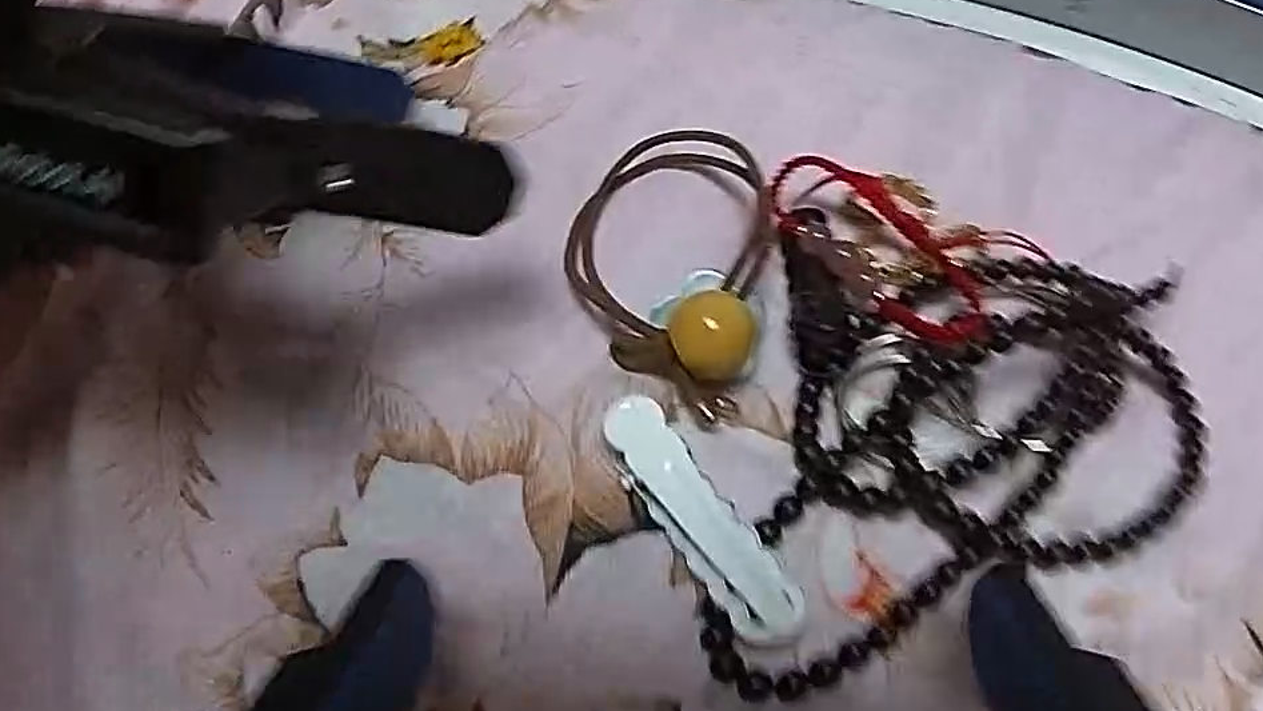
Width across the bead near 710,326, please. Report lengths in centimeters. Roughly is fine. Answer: I'd put it at 2cm.
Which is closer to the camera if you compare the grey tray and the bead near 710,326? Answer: The bead, it seems.
